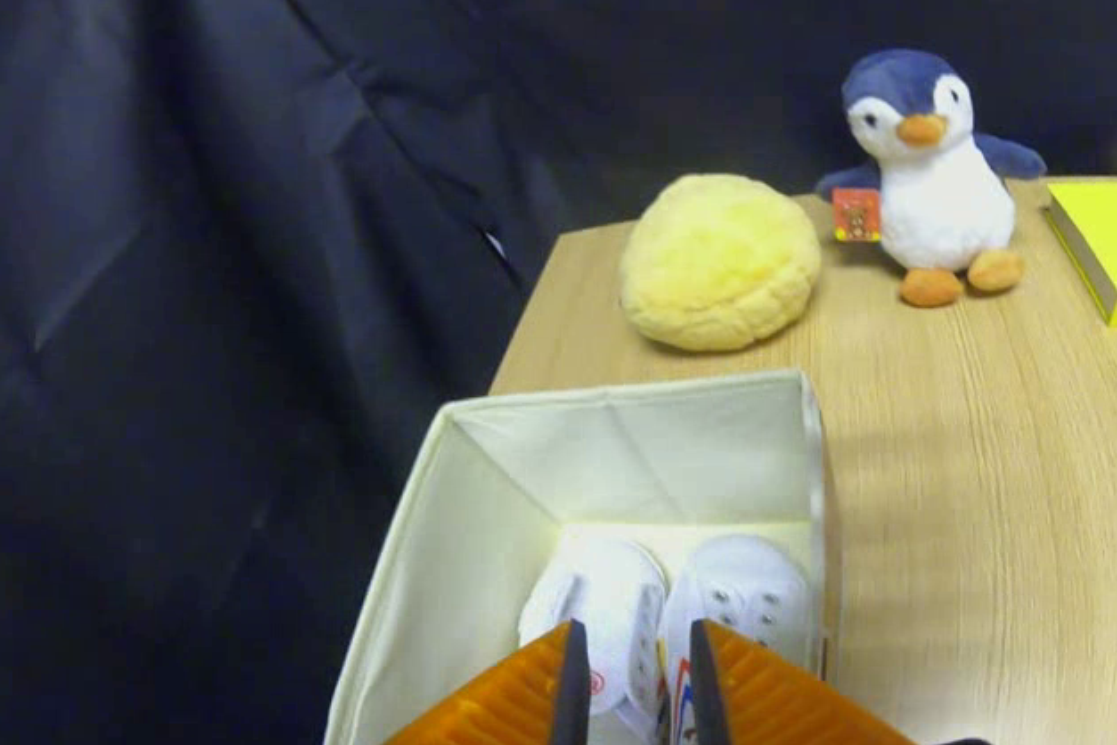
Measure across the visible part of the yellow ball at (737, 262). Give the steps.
Actual span ~ 15.3 cm
Edge pixels: (620, 262), (820, 262)
Span in the image = 820 - 620 = 200 px
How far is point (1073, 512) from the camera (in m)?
0.284
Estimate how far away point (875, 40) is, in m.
0.487
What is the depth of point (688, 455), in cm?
29.6
